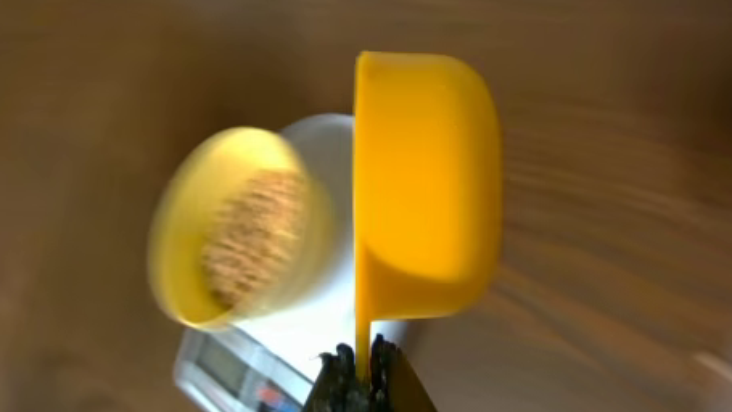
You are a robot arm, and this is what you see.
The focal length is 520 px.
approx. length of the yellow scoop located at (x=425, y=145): 5.5 cm
